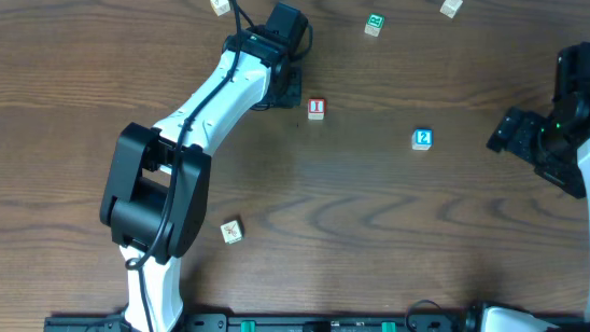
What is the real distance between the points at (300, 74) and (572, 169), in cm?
42.3
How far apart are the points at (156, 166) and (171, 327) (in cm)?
27.6
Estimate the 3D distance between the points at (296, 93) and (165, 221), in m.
0.379
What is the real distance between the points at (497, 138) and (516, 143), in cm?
3.4
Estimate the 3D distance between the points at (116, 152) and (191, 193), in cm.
8.5
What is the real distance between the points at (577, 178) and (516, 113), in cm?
11.6
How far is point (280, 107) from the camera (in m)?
0.832
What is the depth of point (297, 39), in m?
0.727
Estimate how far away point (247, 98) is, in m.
0.596
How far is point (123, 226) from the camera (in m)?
0.508
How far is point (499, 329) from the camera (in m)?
0.633
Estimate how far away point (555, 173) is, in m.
0.647
